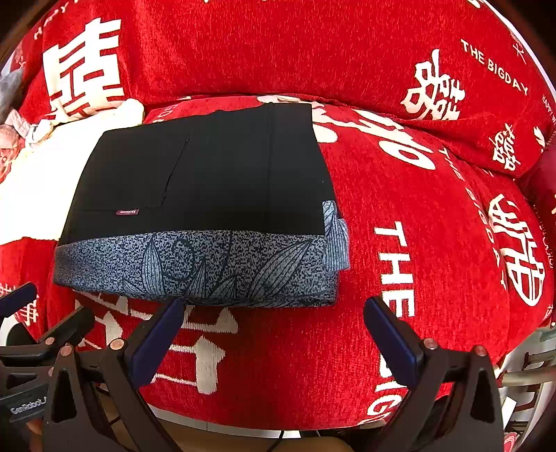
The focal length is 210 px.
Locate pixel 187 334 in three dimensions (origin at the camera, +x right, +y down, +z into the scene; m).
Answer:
(-0.074, 0.084, 0.160)

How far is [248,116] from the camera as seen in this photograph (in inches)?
7.20

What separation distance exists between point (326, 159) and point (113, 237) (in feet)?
0.82

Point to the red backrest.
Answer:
(278, 49)

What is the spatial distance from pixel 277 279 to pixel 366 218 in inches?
5.55

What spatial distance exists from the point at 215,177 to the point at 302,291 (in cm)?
10.2

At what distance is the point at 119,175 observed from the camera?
0.16 metres

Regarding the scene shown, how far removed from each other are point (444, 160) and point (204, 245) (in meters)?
0.48

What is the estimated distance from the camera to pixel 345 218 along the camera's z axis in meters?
0.21

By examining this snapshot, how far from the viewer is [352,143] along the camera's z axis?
0.29 meters

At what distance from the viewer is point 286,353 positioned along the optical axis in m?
0.16

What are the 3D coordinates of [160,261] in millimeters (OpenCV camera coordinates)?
(-72, 16, 123)

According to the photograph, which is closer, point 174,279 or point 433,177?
point 174,279

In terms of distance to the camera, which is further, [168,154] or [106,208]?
[168,154]

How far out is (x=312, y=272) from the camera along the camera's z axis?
0.409ft

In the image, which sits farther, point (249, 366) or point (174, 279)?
point (249, 366)

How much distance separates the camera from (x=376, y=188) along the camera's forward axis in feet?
0.78

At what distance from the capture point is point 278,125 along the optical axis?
0.18 metres
